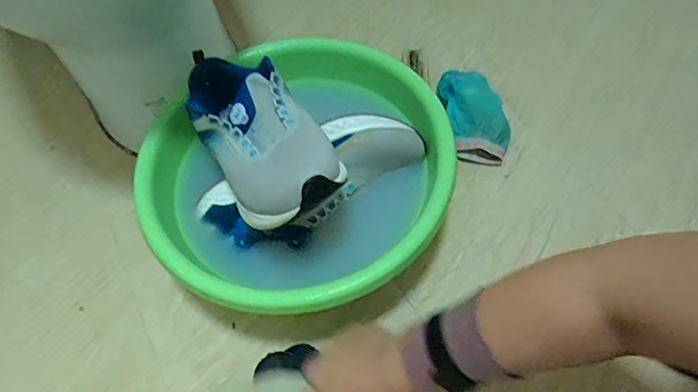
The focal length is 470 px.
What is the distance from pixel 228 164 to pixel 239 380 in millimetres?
249

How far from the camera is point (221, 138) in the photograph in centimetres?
50.8

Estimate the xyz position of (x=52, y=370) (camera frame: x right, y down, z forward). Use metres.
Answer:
(-0.362, 0.213, 0.571)

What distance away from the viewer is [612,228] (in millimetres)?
614

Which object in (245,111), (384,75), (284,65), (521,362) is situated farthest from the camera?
(284,65)

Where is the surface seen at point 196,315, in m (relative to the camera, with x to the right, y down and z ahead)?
(-0.190, 0.149, 0.583)

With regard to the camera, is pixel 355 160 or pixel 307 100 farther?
pixel 307 100

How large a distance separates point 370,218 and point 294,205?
0.181 meters

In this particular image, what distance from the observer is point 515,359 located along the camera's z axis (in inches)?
14.53

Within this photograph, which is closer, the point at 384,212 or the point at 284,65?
the point at 384,212

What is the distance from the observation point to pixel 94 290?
60.6 centimetres

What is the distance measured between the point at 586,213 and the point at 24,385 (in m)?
0.740

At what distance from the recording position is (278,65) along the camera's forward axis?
677mm

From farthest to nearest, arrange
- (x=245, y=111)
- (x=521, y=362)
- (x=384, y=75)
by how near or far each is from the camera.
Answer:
1. (x=384, y=75)
2. (x=245, y=111)
3. (x=521, y=362)

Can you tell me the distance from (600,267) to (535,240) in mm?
304

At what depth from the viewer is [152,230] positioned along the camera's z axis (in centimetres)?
50.2

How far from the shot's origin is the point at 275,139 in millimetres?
472

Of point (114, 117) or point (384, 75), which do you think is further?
point (114, 117)

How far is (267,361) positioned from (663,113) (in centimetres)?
83.0

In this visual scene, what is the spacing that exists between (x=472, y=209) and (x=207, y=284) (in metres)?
0.357

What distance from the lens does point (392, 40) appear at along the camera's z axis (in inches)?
33.67

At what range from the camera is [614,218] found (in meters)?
0.621

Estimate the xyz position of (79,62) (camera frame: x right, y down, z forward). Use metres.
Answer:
(-0.366, -0.182, 0.637)
